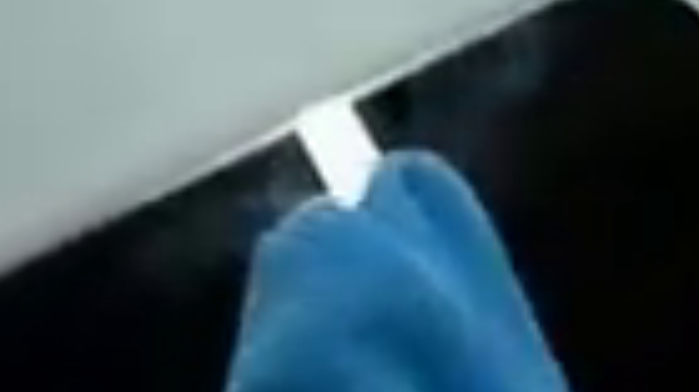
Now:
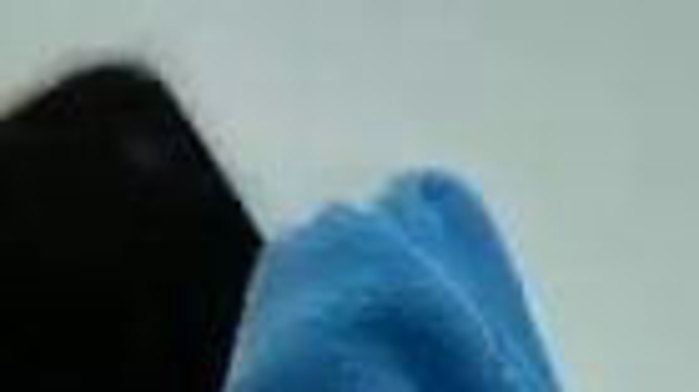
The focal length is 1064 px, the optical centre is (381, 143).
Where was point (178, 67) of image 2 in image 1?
out of view
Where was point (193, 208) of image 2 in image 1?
out of view
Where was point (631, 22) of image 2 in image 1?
out of view
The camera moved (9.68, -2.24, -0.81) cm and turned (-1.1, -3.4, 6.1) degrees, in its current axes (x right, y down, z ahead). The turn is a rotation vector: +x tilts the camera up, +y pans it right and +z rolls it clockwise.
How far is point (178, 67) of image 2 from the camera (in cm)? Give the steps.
In image 1: out of view, so can't triangulate
Estimated depth ≈ 18.5 cm
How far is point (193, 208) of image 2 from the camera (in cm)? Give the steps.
In image 1: out of view, so can't triangulate
Estimated depth ≈ 16.7 cm
